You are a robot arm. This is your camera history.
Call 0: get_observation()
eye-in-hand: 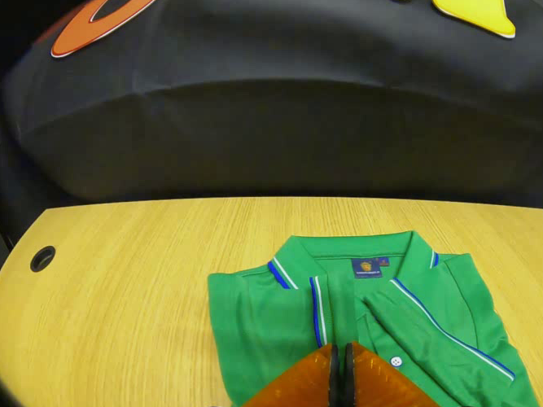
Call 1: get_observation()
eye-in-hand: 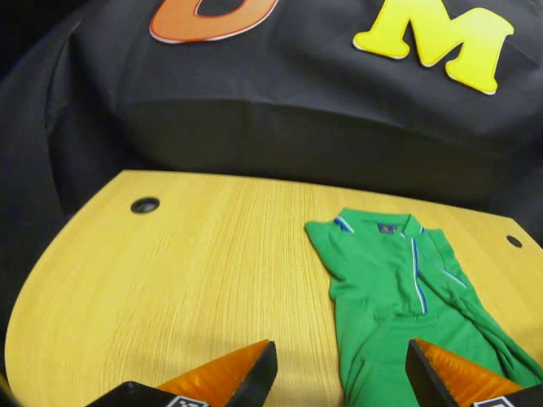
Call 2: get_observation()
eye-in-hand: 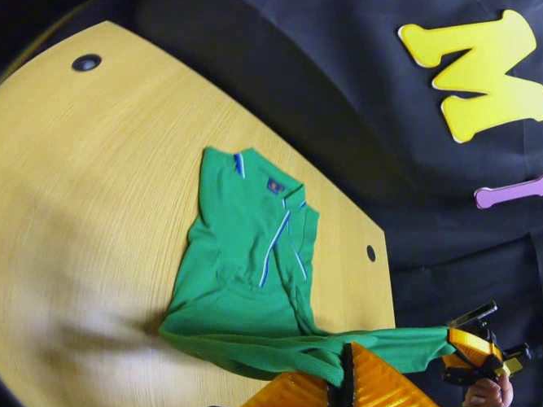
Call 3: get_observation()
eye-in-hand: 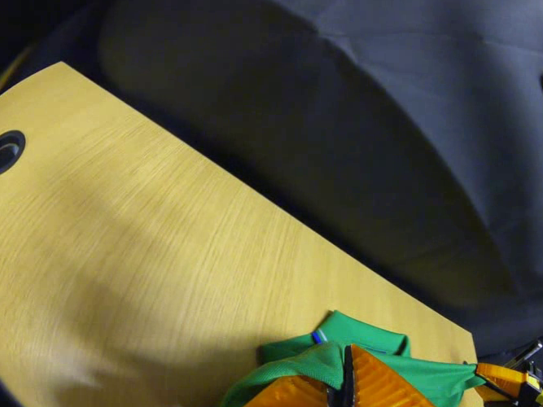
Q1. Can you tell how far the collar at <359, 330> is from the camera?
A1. 23 cm

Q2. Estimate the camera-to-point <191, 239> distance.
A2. 20 cm

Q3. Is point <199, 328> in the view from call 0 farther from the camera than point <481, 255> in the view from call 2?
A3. no

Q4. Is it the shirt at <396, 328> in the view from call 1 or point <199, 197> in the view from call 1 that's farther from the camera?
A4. point <199, 197> in the view from call 1

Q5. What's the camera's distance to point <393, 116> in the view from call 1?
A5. 45 cm

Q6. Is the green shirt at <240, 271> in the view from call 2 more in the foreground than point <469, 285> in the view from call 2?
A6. yes

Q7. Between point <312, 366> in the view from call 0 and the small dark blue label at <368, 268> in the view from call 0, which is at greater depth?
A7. the small dark blue label at <368, 268> in the view from call 0

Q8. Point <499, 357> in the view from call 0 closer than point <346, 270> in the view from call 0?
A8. yes

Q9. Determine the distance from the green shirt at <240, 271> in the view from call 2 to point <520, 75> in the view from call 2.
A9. 65 cm

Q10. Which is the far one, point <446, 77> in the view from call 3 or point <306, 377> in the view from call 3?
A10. point <446, 77> in the view from call 3

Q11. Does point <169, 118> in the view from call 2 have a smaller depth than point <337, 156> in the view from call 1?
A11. yes

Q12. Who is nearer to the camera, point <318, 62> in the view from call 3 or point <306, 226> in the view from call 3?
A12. point <318, 62> in the view from call 3

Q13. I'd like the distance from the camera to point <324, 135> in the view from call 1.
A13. 49 cm

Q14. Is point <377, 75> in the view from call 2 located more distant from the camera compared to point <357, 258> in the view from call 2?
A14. no

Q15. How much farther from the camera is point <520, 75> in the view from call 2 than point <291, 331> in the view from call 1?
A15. 5 cm

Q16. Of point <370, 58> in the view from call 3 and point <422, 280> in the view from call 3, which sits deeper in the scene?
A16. point <422, 280> in the view from call 3

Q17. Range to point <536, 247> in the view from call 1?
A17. 39 cm

